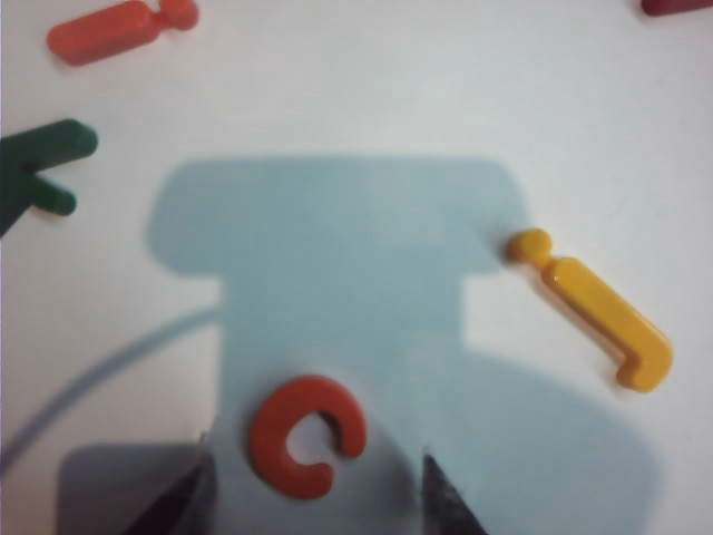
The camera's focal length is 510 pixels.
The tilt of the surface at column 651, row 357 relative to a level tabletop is 2 degrees.
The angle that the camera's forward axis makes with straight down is 4 degrees.
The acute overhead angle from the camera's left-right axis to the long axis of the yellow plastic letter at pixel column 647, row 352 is 51 degrees.
